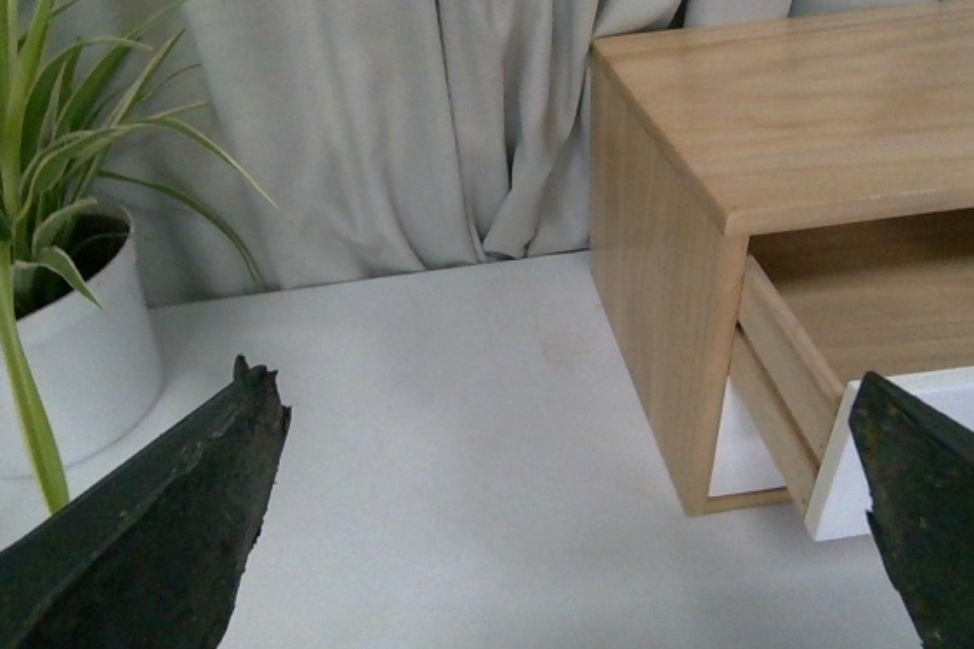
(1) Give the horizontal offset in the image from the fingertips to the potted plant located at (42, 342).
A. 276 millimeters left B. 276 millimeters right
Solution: A
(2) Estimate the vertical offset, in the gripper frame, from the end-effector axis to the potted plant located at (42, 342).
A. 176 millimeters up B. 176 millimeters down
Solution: B
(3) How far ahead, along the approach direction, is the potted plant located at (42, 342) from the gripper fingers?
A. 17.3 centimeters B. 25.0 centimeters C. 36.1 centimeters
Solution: B
